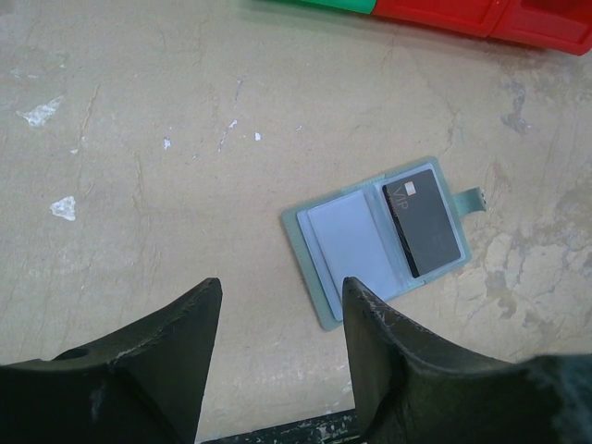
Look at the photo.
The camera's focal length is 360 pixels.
<question>Along the approach direction, how far is the black VIP card at <413, 198> past the fingertips? No need to be exact.</question>
<answer>Approx. 0.15 m.</answer>
<question>Give the horizontal offset in the image from the fingertips to the black VIP card at <413, 198>. No need to be exact.</question>
<answer>Around 0.11 m to the right.</answer>
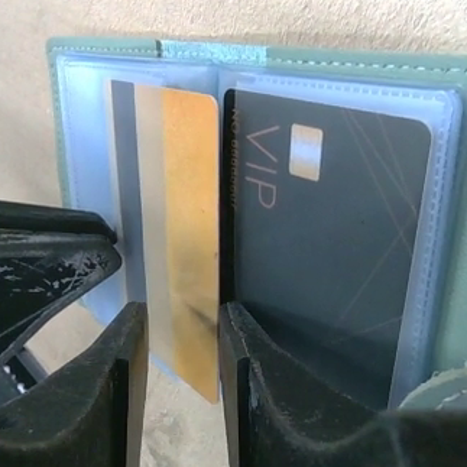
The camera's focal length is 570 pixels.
<question>Give the horizontal offset in the image from the fingertips to the black VIP card at <324, 187>. No need to be exact.</question>
<answer>Around 0.03 m to the right.</answer>
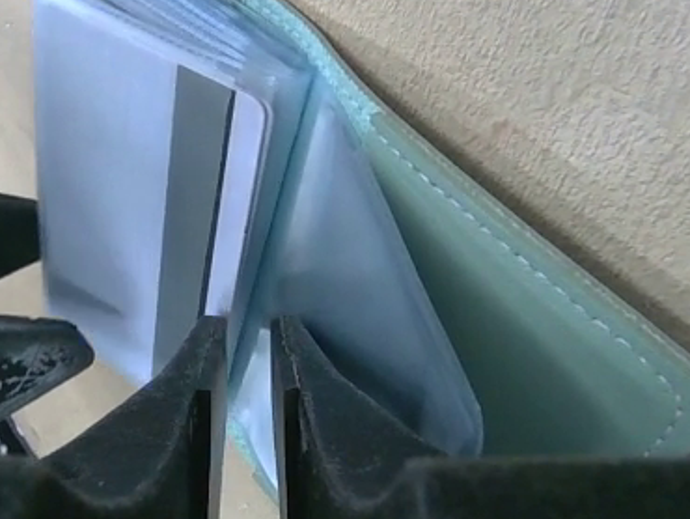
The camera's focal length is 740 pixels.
<question>Give the horizontal offset in the image from the fingertips to the card holder at <575, 376>. No need to be exact.</question>
<answer>Around 0.04 m to the right.</answer>
